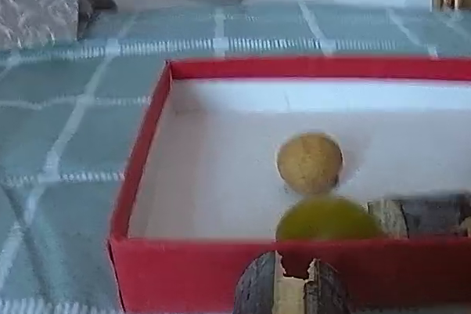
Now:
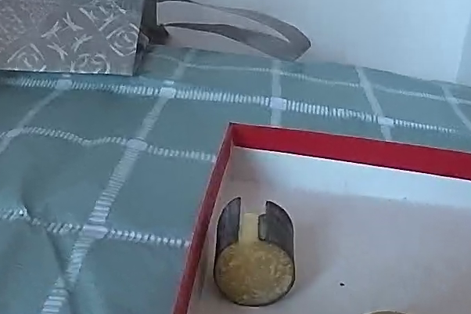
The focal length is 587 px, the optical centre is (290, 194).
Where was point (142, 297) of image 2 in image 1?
[94, 227]
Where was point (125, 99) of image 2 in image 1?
[73, 63]
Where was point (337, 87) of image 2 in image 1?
[280, 22]
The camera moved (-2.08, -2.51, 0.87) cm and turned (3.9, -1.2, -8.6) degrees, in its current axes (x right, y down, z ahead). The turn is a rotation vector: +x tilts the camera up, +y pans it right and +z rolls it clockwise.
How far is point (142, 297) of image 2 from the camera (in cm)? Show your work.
In image 1: (94, 227)
Lens distortion: too large to triangulate
Depth by eye ≈ 24.0 cm
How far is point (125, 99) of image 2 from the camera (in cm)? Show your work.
In image 1: (73, 63)
Lens distortion: too large to triangulate
Depth by eye ≈ 44.5 cm
